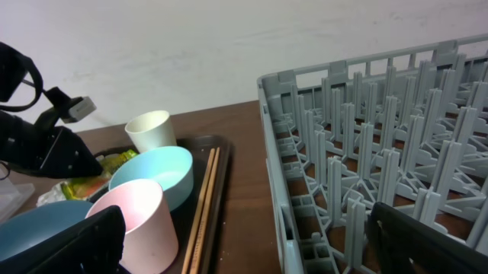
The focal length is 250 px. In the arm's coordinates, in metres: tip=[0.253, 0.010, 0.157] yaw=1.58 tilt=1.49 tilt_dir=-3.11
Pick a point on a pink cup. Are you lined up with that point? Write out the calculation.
Pink cup: pixel (149, 252)
Going straight down, the gripper lands: below the picture
Gap right in the picture ≈ -0.112 m
Gap up in the picture ≈ 0.080 m
Picture right, in the arm's axes = (cos(yaw), sin(yaw)) = (cos(1.58), sin(1.58)) = (-0.009, 1.000)
Picture up, in the arm's axes = (-sin(yaw), cos(yaw)) = (-1.000, -0.009)
Move = gap right × picture right + gap up × picture up = -0.112 × (-0.009, 1.000) + 0.080 × (-1.000, -0.009) = (-0.079, -0.113) m
Target = tip + move = (0.253, 0.010) + (-0.079, -0.113) = (0.174, -0.103) m
Length of the move = √((-0.079)² + (-0.113)²) = 0.138 m
Lined up (within 0.02 m)? 0.138 ≥ 0.02, so no
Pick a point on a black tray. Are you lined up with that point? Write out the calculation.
Black tray: pixel (199, 144)
Going straight down, the gripper lands: below the picture
Gap right in the picture ≈ -0.120 m
Gap up in the picture ≈ 0.341 m
Picture right, in the arm's axes = (cos(yaw), sin(yaw)) = (cos(1.58), sin(1.58)) = (-0.009, 1.000)
Picture up, in the arm's axes = (-sin(yaw), cos(yaw)) = (-1.000, -0.009)
Move = gap right × picture right + gap up × picture up = -0.120 × (-0.009, 1.000) + 0.341 × (-1.000, -0.009) = (-0.340, -0.123) m
Target = tip + move = (0.253, 0.010) + (-0.340, -0.123) = (-0.087, -0.113) m
Length of the move = √((-0.340)² + (-0.123)²) = 0.362 m
Lined up (within 0.02 m)? 0.362 ≥ 0.02, so no
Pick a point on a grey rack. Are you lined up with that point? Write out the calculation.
Grey rack: pixel (425, 148)
Going straight down, the gripper lands: below the picture
Gap right in the picture ≈ 0.221 m
Gap up in the picture ≈ 0.221 m
Picture right, in the arm's axes = (cos(yaw), sin(yaw)) = (cos(1.58), sin(1.58)) = (-0.009, 1.000)
Picture up, in the arm's axes = (-sin(yaw), cos(yaw)) = (-1.000, -0.009)
Move = gap right × picture right + gap up × picture up = 0.221 × (-0.009, 1.000) + 0.221 × (-1.000, -0.009) = (-0.223, 0.219) m
Target = tip + move = (0.253, 0.010) + (-0.223, 0.219) = (0.030, 0.229) m
Length of the move = √((-0.223)² + 0.219²) = 0.313 m
Lined up (within 0.02 m)? 0.313 ≥ 0.02, so no
